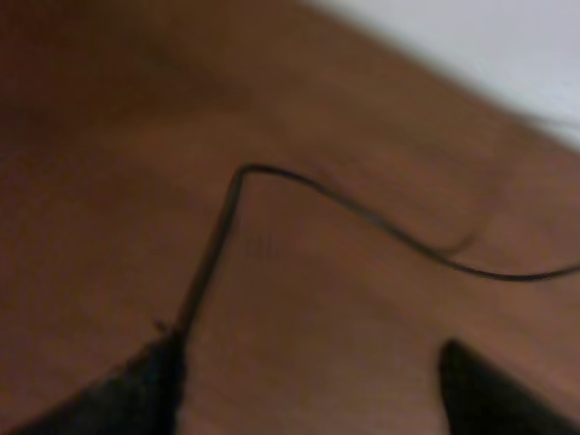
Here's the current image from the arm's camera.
3D distance between the surface at (265, 323) and the surface at (48, 83) (centimeters): 19.4
estimated 3D distance, the surface at (485, 156) to the surface at (344, 359) (centimeters): 16.6
direct distance the surface at (177, 157)–the surface at (323, 51) (centimeters): 12.4
the surface at (48, 83) z-depth (centimeters): 24.7
viewer distance to the surface at (344, 359) (centimeters): 22.1
the surface at (485, 156) depth (centimeters): 26.2
sensor-to-surface at (265, 323) distance (centimeters): 22.2
